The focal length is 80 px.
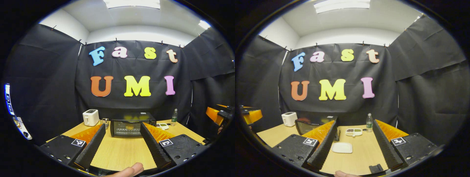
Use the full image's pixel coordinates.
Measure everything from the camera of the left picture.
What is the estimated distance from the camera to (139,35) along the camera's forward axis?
107.6 cm

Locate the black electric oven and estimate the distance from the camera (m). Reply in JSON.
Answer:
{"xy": [130, 124], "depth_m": 0.509}

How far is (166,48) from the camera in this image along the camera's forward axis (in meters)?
0.933

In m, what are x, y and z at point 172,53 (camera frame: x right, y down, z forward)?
(0.873, -0.648, 0.908)

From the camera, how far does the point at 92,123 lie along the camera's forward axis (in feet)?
2.266

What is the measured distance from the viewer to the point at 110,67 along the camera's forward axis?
1057mm

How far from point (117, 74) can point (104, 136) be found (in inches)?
32.50

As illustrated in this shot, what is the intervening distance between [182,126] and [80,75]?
1456mm

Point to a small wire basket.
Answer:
(105, 121)

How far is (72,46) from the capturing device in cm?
90.6

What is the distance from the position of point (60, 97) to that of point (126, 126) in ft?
2.831

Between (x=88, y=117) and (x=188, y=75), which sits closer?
(x=88, y=117)

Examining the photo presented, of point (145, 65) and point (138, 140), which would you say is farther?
point (145, 65)

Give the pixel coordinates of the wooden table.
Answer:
(120, 152)

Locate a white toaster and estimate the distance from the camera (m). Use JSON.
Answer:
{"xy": [91, 117], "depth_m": 0.691}

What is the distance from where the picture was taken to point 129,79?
988mm

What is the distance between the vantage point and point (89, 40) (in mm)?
1212

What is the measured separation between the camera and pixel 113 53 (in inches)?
42.42

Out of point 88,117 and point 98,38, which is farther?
point 98,38

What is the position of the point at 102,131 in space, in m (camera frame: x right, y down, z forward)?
(-0.029, 0.087, 0.119)

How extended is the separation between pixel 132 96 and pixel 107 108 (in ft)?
1.157
